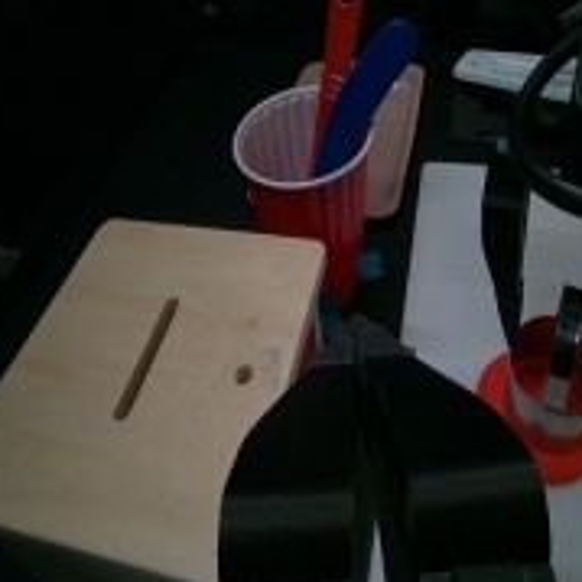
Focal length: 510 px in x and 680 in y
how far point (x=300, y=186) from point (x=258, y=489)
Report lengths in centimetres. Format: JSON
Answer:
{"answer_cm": 27.1}
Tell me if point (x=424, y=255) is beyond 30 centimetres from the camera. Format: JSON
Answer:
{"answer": true}
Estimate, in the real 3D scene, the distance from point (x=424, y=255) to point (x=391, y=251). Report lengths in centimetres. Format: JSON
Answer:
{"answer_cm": 2.8}
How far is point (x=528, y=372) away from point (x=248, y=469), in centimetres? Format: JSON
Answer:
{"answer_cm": 26.9}
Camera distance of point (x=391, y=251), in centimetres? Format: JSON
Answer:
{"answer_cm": 43.7}
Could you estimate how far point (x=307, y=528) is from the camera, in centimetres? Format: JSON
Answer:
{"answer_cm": 7.2}
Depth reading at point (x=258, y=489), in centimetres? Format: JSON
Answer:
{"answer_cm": 7.5}
